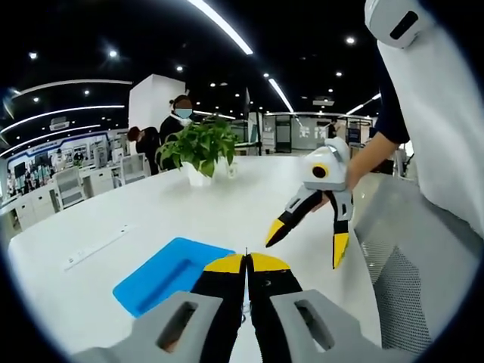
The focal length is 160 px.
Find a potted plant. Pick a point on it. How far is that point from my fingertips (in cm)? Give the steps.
Where the fingertips would meet: pixel (249, 257), depth: about 11.6 cm
Potted plant: pixel (200, 144), depth: about 60.8 cm
Forward = object depth - fingertip depth = 60.8 - 11.6 = 49.2 cm
Right of the fingertips: about -17.9 cm
Down from the fingertips: about -21.1 cm
Straight-line distance = sqrt(forward^2 + right^2 + down^2) = sqrt(49.2^2 + (-17.9)^2 + (-21.1)^2) = 56.4 cm
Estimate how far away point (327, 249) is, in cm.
27.6
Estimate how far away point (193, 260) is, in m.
0.26
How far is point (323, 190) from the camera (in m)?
0.26
